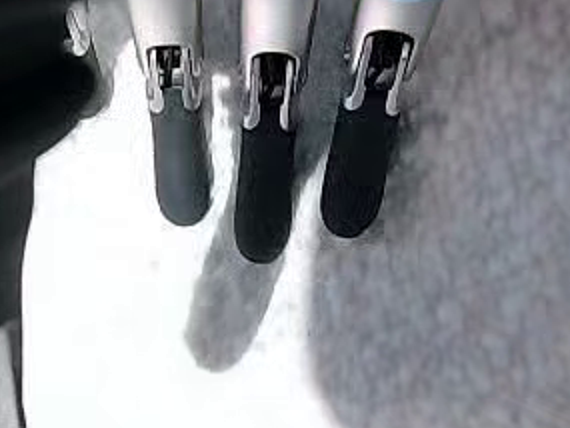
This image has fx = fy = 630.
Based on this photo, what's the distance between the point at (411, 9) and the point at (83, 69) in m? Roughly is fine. About 0.08 meters.
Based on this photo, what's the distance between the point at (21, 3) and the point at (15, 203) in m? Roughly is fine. About 0.02 meters.
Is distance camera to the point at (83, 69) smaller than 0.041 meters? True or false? False.
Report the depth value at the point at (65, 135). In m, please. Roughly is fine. About 0.06 meters.
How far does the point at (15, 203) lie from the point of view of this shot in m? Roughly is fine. About 0.06 meters.
